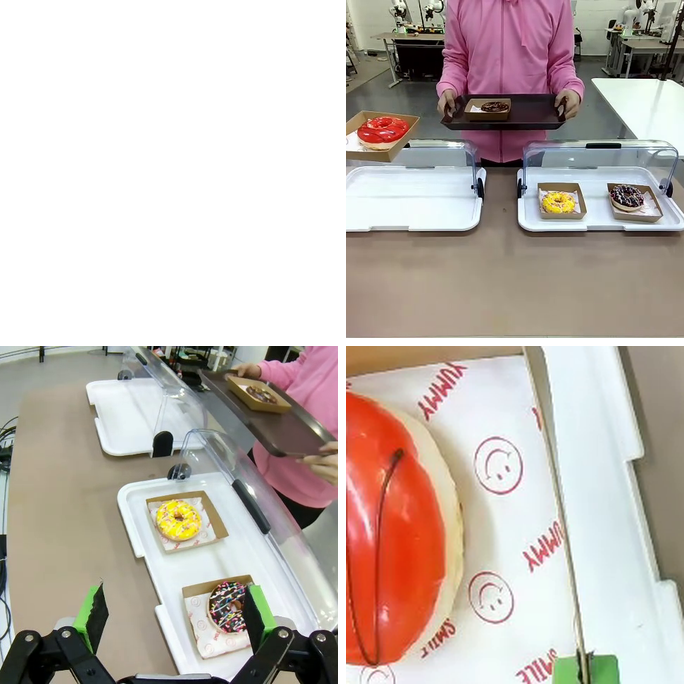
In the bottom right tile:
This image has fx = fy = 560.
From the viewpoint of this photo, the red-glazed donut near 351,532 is 6.0 in away.
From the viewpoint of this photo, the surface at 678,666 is 16.9 in away.
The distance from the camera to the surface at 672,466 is 16.6 in.
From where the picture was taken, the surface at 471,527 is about 6.9 in away.
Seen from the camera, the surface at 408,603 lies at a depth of 6.3 in.
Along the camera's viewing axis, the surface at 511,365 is 6.4 in out.
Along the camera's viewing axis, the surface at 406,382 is 6.9 in out.
